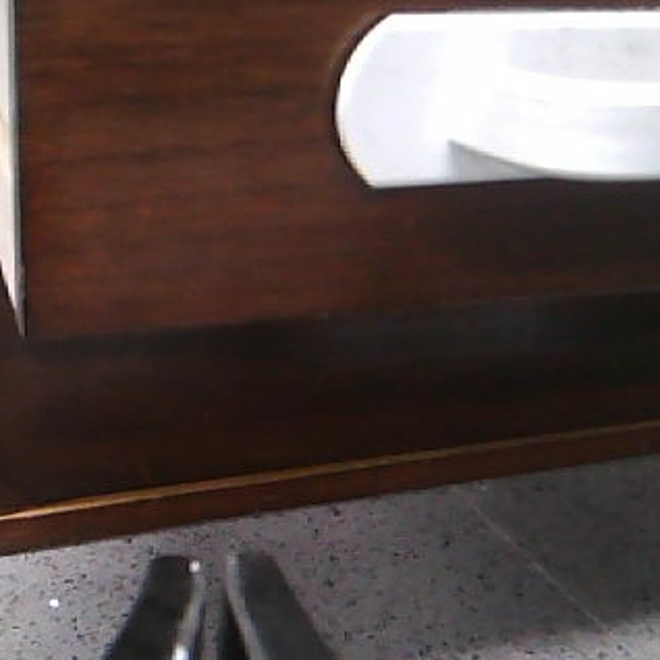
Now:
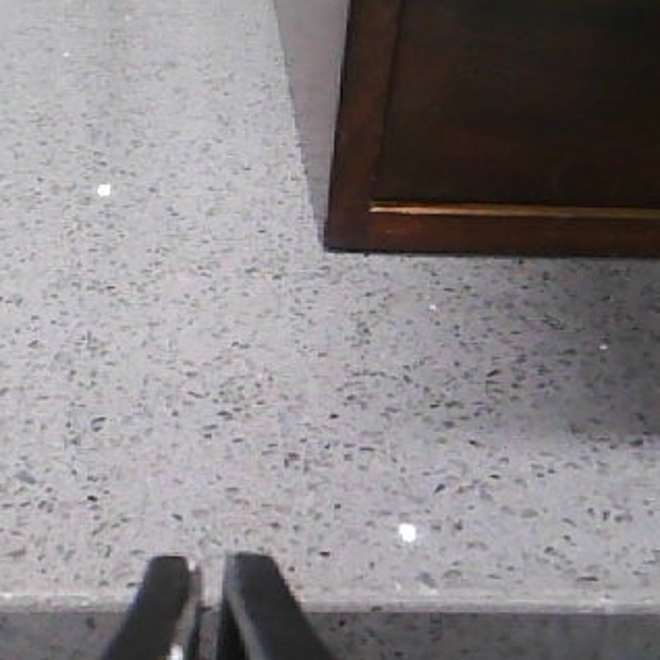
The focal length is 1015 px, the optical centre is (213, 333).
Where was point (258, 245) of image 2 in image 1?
out of view
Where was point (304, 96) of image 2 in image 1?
out of view
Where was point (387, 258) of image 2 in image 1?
[12, 559]
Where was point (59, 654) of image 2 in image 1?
out of view
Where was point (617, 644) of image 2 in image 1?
out of view
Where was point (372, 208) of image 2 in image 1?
out of view
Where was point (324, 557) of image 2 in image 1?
out of view
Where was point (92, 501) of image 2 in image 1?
out of view
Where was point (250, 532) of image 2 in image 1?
out of view
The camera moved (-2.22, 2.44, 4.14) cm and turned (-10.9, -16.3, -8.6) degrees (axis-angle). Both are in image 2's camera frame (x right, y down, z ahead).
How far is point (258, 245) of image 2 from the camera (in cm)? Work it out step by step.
Match in image 1: out of view, so can't triangulate
Depth ≈ 27.0 cm
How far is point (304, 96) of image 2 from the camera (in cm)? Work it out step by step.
Match in image 1: out of view, so can't triangulate
Depth ≈ 31.8 cm
